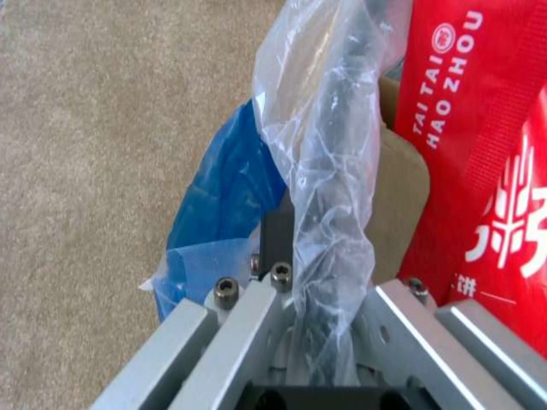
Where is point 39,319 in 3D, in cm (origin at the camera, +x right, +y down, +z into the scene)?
(-28.7, 10.3, 33.8)

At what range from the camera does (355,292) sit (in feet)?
0.30

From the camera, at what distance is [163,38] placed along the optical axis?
499mm

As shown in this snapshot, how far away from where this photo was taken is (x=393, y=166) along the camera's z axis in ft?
0.39

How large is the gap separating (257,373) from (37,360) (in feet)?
1.26

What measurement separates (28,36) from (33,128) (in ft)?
0.48

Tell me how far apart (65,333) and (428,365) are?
40.8 cm

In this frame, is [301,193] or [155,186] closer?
[301,193]

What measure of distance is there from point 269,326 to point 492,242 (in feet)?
0.30

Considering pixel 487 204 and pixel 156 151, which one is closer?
pixel 487 204

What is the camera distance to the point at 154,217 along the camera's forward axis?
398 millimetres

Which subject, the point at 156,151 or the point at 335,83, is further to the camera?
the point at 156,151

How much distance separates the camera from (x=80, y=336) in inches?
13.36

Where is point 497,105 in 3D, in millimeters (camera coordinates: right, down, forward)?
(76, -26, 92)

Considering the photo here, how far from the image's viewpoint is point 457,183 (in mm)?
109

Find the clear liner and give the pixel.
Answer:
[331,148]

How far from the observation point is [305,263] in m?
0.10

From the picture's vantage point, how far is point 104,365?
335mm
